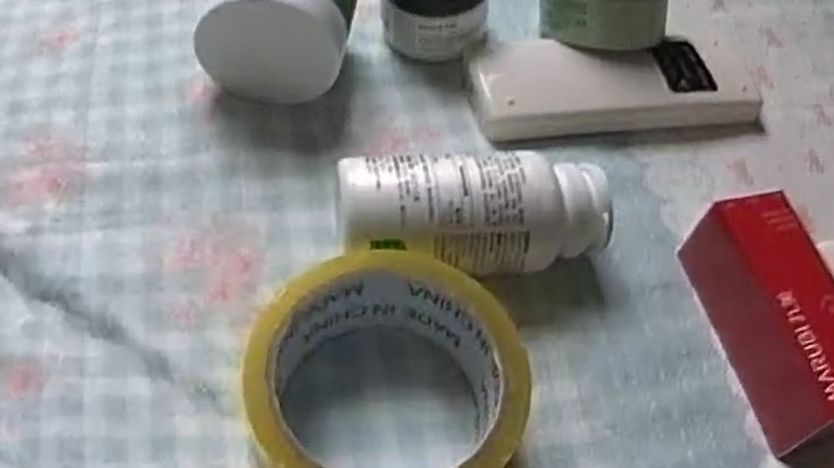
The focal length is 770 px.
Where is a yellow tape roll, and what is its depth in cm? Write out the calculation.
Location: (414, 294)
Edges: (250, 428), (523, 348)
Size in the image = √((523 - 250)² + (428 - 348)²) = 284 px
True size ≈ 9.3 cm
Depth = focal length × true size / size in the image = 770 × 9.3 / 284 = 25.2 cm
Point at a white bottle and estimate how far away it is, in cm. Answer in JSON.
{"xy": [497, 210], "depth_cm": 27.8}
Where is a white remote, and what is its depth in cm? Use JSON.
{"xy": [532, 87], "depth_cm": 34.8}
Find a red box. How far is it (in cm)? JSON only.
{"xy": [801, 356], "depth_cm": 25.8}
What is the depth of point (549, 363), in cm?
29.0
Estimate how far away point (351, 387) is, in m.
0.282
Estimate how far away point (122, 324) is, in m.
0.290
